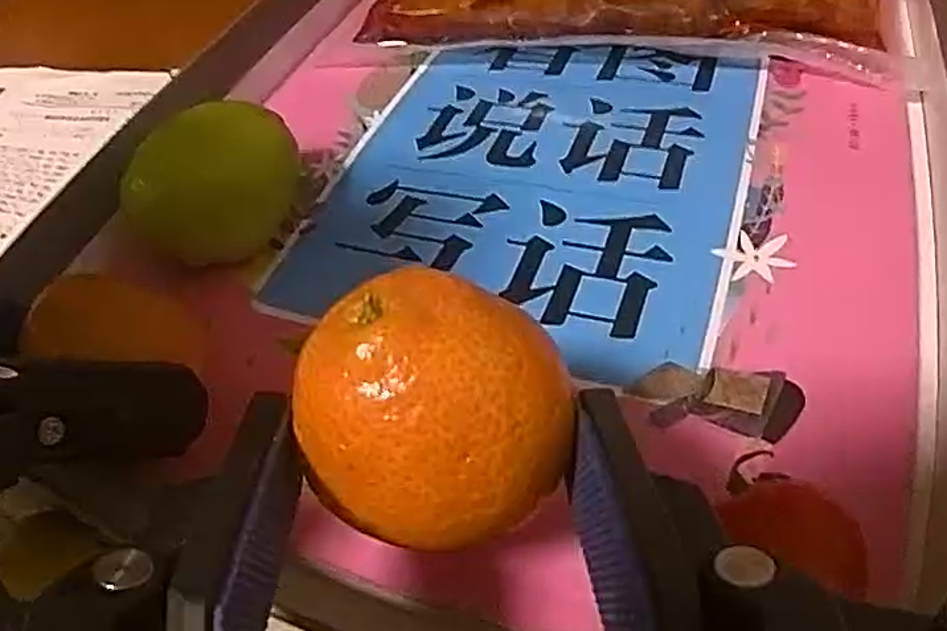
which way does the bright orange tangerine at (434, 409) need to move to get to the small red fruit at (798, 521)? left or right? right
in the picture, is the small red fruit at (798, 521) down or up relative to the bright orange tangerine at (434, 409)? down
Is the bright orange tangerine at (434, 409) too wide for a parallel gripper with a 30 mm stroke? Reply YES or NO. YES
